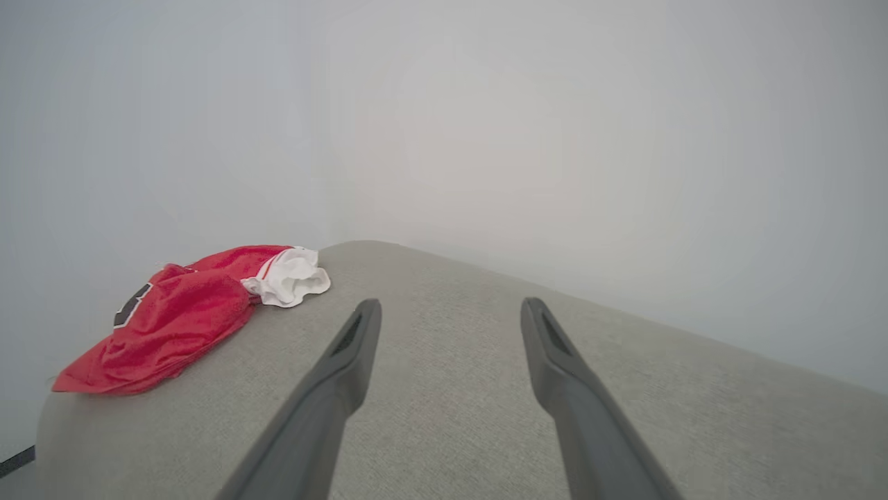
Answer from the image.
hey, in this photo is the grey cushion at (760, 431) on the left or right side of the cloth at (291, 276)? right
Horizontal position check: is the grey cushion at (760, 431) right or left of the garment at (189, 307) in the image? right
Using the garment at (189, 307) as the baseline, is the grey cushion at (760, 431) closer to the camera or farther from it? closer
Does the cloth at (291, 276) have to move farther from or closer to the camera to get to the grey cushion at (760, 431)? closer
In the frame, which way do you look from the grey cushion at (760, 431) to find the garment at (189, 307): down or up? up
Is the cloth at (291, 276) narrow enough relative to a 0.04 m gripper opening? no
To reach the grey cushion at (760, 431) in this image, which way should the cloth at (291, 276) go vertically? down
